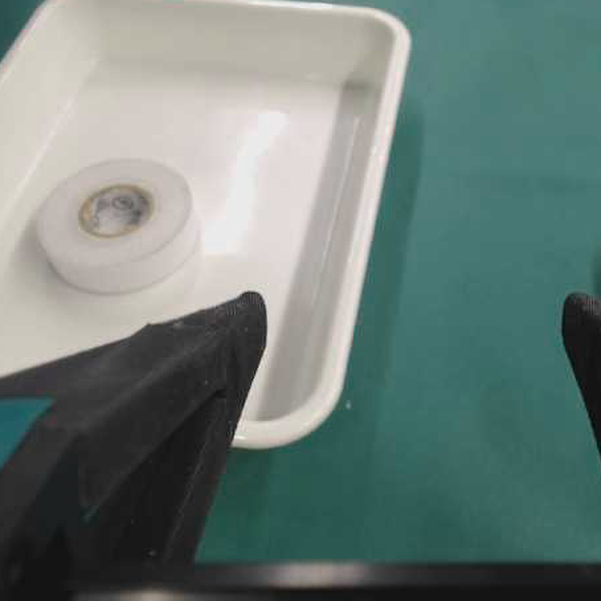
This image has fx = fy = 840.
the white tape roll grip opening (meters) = 0.074
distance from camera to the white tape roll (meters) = 0.427
